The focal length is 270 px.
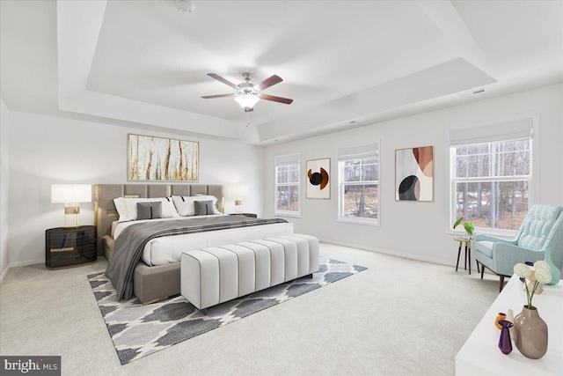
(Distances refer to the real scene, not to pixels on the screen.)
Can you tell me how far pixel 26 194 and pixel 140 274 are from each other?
120 inches

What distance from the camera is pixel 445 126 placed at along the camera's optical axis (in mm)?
4066

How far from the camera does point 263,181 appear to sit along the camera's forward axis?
7367mm

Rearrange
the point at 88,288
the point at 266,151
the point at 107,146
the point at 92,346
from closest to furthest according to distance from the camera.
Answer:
the point at 92,346 → the point at 88,288 → the point at 107,146 → the point at 266,151

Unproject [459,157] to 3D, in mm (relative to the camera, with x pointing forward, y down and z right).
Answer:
(4012, -462, 2675)

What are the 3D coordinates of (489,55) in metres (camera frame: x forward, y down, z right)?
(2.48, -1.23, 1.93)

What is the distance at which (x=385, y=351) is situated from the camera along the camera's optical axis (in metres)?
1.93

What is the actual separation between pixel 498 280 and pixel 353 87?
3.22 m

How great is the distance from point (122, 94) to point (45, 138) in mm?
1440

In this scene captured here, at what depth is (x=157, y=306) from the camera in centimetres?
264

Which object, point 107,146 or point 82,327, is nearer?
point 82,327

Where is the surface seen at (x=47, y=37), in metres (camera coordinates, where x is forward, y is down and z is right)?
(2.16, -1.22, -1.90)

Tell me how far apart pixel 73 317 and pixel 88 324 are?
0.84 feet

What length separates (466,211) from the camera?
396 cm

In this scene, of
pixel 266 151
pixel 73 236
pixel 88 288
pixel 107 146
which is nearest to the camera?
pixel 88 288

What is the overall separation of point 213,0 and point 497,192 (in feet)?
13.6

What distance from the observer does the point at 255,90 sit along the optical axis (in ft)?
11.1

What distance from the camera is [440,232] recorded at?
4.14 m

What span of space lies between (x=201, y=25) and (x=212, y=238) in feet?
7.29

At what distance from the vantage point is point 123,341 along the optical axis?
203cm

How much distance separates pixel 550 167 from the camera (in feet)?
10.5

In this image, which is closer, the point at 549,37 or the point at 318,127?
the point at 549,37

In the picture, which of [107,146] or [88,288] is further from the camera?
[107,146]
